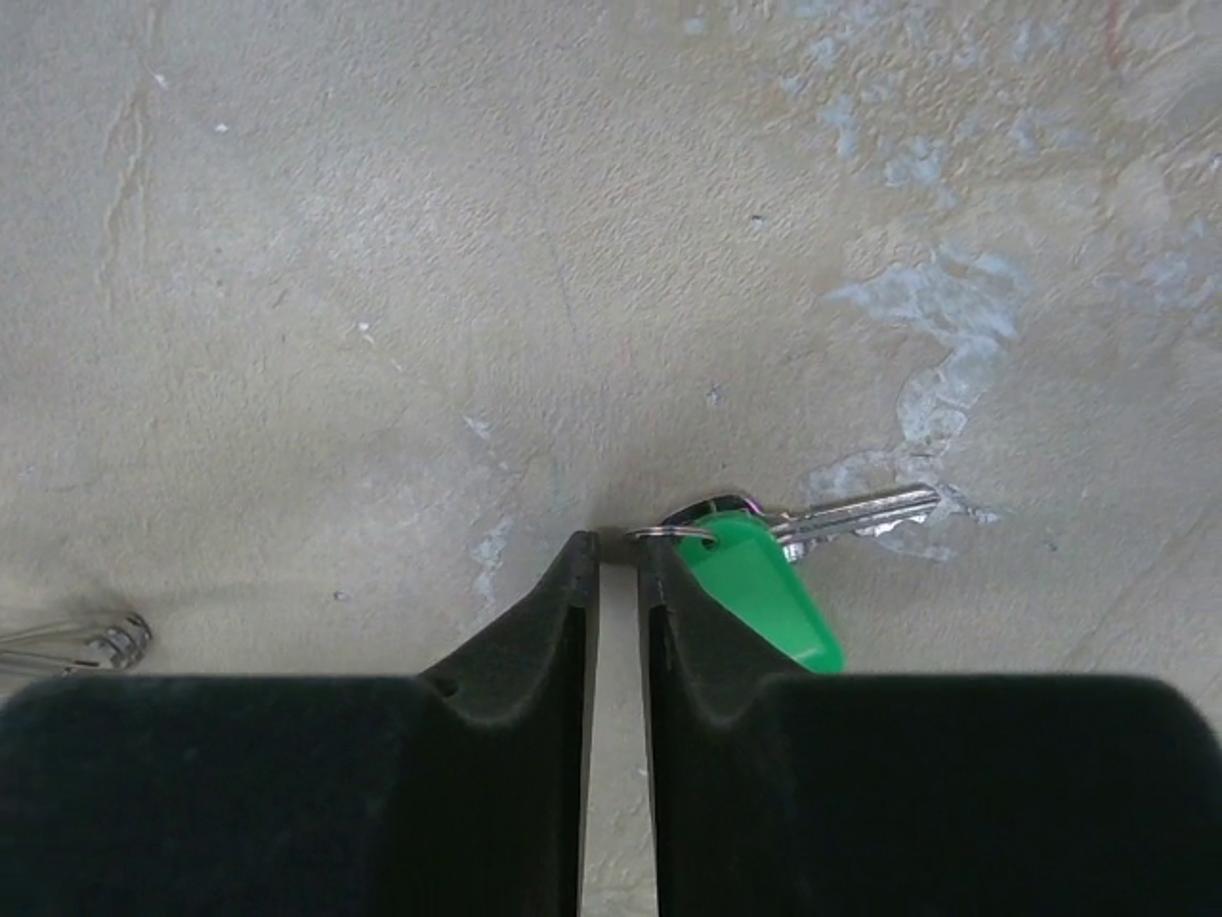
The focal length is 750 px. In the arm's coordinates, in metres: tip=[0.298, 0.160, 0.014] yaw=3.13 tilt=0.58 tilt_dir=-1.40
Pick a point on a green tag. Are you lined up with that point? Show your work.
Green tag: pixel (745, 572)
Where the gripper would land: (620, 541)
Gap right in the picture ≈ 0.025 m
Gap up in the picture ≈ -0.003 m
Picture right, in the arm's axes = (cos(yaw), sin(yaw)) = (cos(3.13), sin(3.13)) = (-1.000, 0.012)
Picture up, in the arm's axes = (-sin(yaw), cos(yaw)) = (-0.012, -1.000)
Move = gap right × picture right + gap up × picture up = 0.025 × (-1.000, 0.012) + (-0.003) × (-0.012, -1.000) = (-0.025, 0.003) m
New position = tip + move = (0.298, 0.160) + (-0.025, 0.003) = (0.273, 0.163) m
Distance to move = √((-0.025)² + 0.003²) = 0.025 m
Lined up (within 0.02 m)? 0.025 ≥ 0.02, so no
